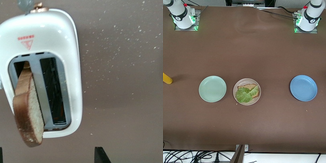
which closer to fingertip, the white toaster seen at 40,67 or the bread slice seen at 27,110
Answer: bread slice
